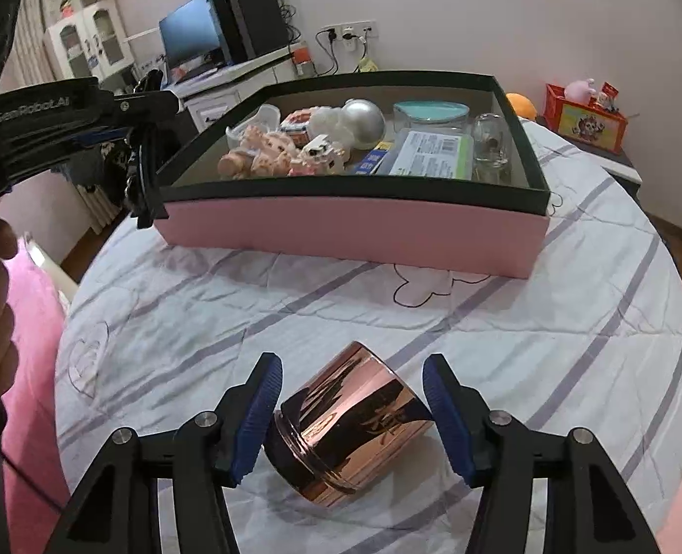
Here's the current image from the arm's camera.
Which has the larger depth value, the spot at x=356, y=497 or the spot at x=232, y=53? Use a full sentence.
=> In this photo, of the spot at x=356, y=497 and the spot at x=232, y=53, the more distant one is the spot at x=232, y=53.
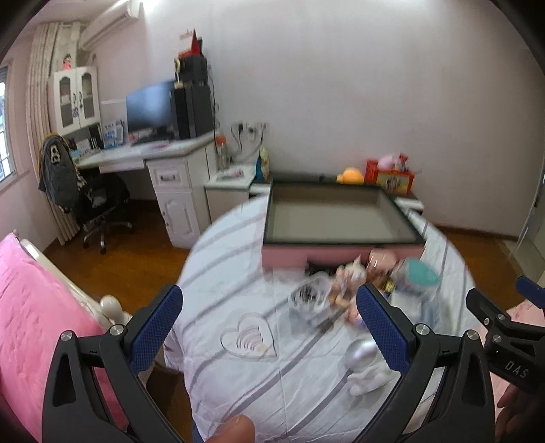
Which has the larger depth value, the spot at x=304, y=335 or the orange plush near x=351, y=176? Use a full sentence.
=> In this photo, of the spot at x=304, y=335 and the orange plush near x=351, y=176, the more distant one is the orange plush near x=351, y=176.
